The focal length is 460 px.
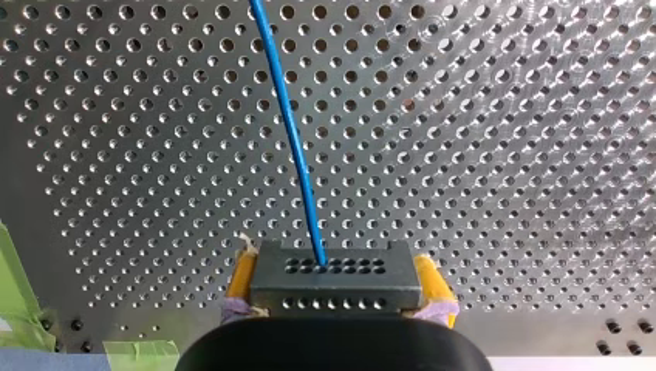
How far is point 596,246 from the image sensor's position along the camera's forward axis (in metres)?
0.37

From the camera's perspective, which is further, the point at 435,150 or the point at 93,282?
the point at 93,282

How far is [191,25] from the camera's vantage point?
0.29 metres

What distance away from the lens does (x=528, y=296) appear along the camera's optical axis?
406 millimetres

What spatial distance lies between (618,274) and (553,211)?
9.5 cm

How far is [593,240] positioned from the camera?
14.61 inches

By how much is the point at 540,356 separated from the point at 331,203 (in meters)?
0.26

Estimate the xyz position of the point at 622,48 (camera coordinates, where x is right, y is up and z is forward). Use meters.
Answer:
(0.184, 0.094, 0.293)

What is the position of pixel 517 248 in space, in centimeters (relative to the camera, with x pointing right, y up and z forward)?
(15.1, -4.0, 37.5)

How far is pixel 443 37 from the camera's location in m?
0.29

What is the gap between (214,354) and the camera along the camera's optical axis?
78 mm

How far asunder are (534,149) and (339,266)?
263mm

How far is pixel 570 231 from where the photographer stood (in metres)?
0.37

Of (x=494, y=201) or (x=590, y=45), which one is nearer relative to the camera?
(x=590, y=45)

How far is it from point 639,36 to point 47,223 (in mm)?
438

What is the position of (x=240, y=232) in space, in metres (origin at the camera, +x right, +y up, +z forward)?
(-0.072, -0.027, 0.373)

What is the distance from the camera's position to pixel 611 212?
0.36m

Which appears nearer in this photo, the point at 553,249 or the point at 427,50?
the point at 427,50

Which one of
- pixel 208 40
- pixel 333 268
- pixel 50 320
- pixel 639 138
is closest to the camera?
pixel 333 268

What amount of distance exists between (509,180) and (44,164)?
1.120 ft

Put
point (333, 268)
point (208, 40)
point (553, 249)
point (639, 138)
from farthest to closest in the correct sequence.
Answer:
point (553, 249), point (639, 138), point (208, 40), point (333, 268)

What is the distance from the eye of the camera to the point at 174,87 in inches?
12.09

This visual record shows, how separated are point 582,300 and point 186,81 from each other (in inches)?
14.44
